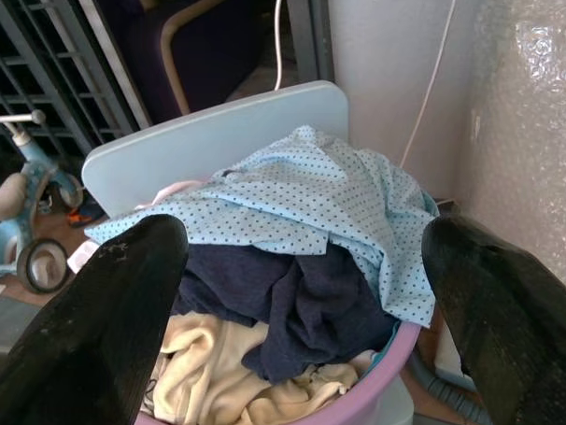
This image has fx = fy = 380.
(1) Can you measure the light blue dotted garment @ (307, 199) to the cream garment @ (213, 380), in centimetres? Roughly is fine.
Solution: Close to 16 centimetres.
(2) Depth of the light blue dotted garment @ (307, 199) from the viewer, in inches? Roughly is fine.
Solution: It's about 12 inches away.
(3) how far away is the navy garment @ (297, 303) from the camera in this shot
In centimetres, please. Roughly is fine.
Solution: That's 28 centimetres.
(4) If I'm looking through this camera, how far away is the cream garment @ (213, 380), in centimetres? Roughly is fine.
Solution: Close to 29 centimetres.
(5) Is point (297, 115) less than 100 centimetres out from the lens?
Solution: Yes.
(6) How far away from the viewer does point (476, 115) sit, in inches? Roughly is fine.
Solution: Estimated at 16 inches.
